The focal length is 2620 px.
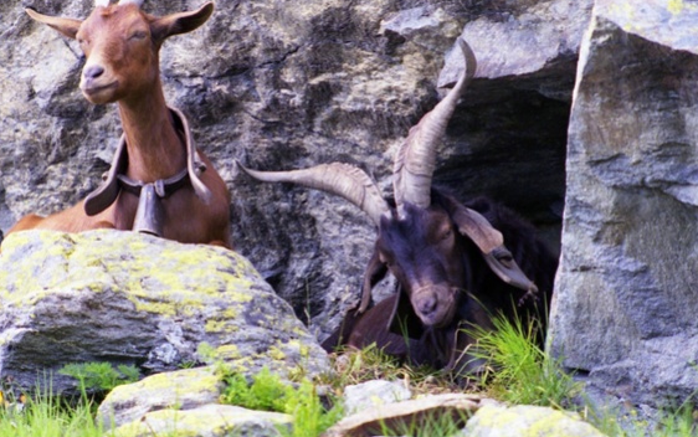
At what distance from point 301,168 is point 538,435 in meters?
7.46

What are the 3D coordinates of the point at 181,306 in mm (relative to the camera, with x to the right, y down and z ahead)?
(-718, 376, 11260)

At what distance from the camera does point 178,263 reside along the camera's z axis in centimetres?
1195

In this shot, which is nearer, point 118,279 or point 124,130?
point 118,279

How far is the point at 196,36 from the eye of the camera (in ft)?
51.5

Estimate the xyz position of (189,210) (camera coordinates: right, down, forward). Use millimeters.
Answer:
(-876, -44, 14380)

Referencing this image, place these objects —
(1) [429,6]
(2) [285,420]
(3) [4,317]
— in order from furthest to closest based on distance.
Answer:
(1) [429,6]
(3) [4,317]
(2) [285,420]

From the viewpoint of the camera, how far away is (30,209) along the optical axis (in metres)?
16.8

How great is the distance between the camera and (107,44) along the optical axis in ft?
44.8

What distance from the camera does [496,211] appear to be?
13706mm

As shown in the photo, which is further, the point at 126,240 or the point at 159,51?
the point at 159,51

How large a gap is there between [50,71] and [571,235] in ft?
20.2

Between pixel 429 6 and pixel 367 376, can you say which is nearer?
pixel 367 376

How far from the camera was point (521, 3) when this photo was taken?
13618mm

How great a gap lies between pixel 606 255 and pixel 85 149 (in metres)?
6.40

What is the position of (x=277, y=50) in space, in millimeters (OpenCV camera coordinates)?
(-417, -984, 15310)

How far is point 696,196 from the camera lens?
10.2 meters

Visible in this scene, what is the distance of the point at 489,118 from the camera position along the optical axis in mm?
14295

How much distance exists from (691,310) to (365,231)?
16.9 ft

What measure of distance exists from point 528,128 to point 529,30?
110 cm

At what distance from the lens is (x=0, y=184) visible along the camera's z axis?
16.9 meters

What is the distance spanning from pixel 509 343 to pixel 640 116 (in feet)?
4.95

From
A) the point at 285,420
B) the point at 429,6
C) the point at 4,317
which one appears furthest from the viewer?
the point at 429,6
